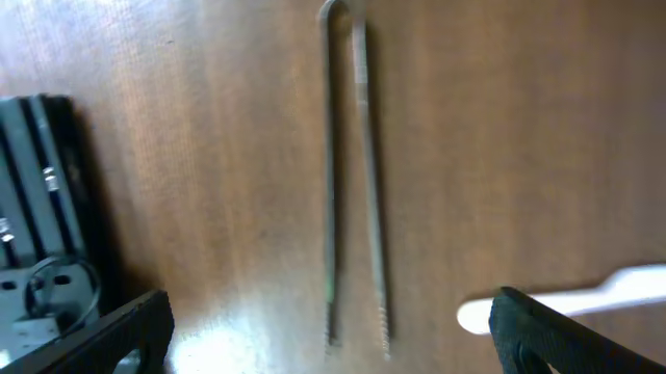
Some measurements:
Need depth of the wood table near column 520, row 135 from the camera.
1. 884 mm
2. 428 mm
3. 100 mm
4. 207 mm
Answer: 4
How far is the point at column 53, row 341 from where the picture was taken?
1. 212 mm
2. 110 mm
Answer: 1
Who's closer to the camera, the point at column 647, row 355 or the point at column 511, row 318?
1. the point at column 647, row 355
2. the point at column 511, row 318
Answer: 2
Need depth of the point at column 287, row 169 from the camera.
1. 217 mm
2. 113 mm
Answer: 1
